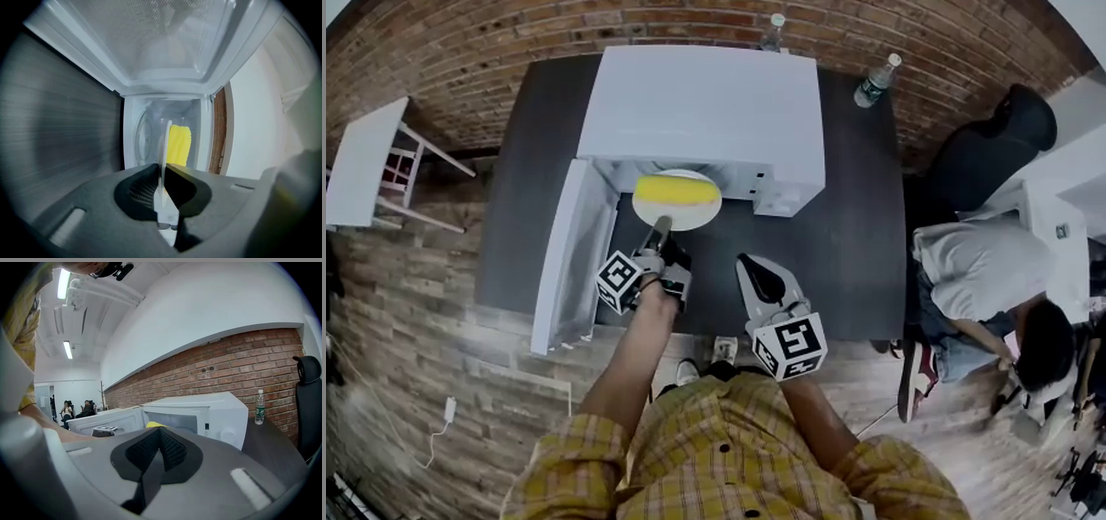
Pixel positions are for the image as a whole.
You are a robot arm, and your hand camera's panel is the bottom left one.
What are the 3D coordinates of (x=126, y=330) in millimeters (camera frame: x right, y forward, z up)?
(-730, 1242, 1213)

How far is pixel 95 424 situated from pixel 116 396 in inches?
84.86

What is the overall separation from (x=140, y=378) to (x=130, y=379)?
1.125ft

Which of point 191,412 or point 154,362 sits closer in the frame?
point 191,412

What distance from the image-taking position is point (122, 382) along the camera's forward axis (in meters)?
1.68

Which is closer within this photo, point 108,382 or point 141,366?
point 141,366

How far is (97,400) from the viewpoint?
129.54 inches

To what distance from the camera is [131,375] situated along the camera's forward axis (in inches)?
55.09

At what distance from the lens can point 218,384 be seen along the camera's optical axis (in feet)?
1.79

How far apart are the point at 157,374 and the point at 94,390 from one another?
4.17 metres

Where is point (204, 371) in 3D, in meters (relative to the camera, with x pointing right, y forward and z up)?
(0.384, 0.608, 0.161)

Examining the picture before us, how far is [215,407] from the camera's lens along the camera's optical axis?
17.3cm

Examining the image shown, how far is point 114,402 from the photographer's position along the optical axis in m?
2.26

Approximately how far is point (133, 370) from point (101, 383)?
6.852 ft

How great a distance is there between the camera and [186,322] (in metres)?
0.53

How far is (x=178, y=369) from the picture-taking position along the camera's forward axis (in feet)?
2.54

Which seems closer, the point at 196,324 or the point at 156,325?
the point at 196,324
